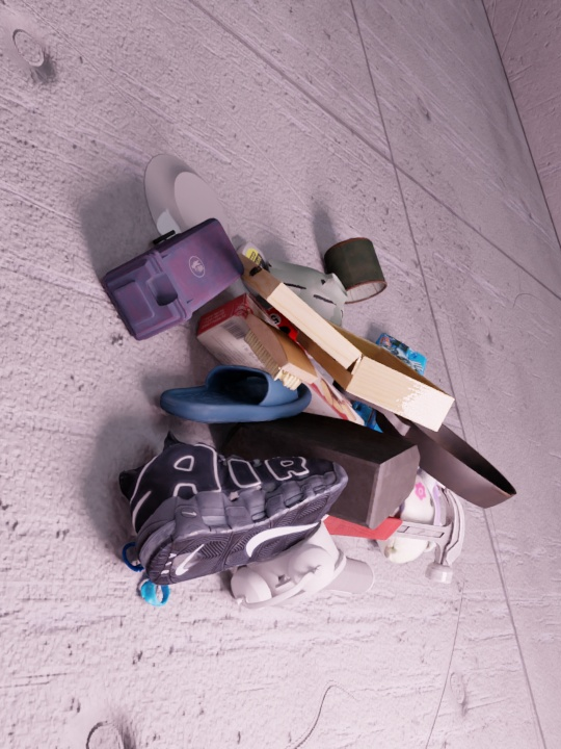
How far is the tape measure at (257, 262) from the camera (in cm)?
130.5
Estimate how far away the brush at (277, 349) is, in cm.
108.3
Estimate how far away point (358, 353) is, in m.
1.105
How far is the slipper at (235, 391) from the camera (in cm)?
108.5
